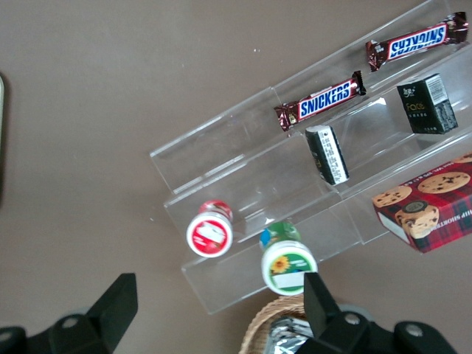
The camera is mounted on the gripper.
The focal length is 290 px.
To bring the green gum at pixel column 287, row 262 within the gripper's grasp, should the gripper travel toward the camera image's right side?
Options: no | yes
yes
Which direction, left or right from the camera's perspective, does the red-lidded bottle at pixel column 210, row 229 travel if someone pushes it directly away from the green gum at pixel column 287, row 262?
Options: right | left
left
